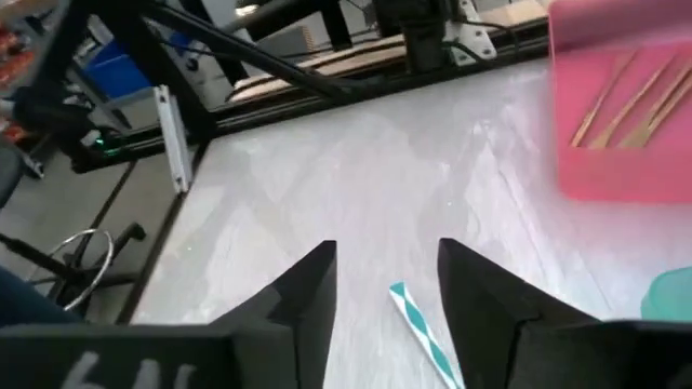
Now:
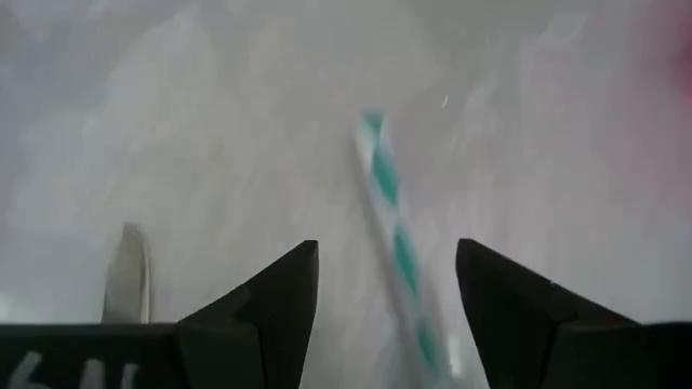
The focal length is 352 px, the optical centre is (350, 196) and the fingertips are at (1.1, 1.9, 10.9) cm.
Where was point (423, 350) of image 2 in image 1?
out of view
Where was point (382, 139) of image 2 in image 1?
[407, 297]
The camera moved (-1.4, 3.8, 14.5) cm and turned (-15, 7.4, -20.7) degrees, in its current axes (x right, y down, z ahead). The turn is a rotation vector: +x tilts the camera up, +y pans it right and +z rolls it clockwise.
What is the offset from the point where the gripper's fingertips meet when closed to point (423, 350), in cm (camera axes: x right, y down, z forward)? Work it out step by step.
Match in image 1: out of view, so can't triangulate
Depth by eye ≈ 12.6 cm
Right of the camera = (x − centre x) × depth / focal length = (423 − 350) × 12.6 / 352 = 2.6 cm
Down from the camera = (y − centre y) × depth / focal length = (350 − 196) × 12.6 / 352 = 5.5 cm
From the fingertips = (right, down, depth) − fingertips = (2.6, 5.5, 12.6) − (1.1, 1.9, 10.9) = (1.5, 3.6, 1.7) cm
Between the fingers? no
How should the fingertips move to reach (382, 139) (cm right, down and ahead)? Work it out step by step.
Match in image 1: (407, 297)
Lens distortion: small
Corrected for the turn = (407, 297) rotated by (15, -7.4, 20.7) degrees = (339, 208)
Parallax in y = 208 − 139 = 69 px
Pixels from centre = 208 − 196 = 12 px
Depth = (focal length × move down − pixels from centre × move ahead) / parallax = (352 × 3.8 − 12 × 14.5) / 69 = (1337.6 − 174) / 69 = 1163.6 / 69 = 16.9 cm
Right of the camera = (x − centre x) × depth / focal length = (382 − 350) × 16.9 / 352 = 1.5 cm
Down from the camera = (y − centre y) × depth / focal length = (139 − 196) × 16.9 / 352 = -2.7 cm
From the fingertips = (right, down, depth) − fingertips = (1.5, -2.7, 16.9) − (1.1, 1.9, 10.9) = (0.4, -4.6, 6.0) cm
Between the fingers? no
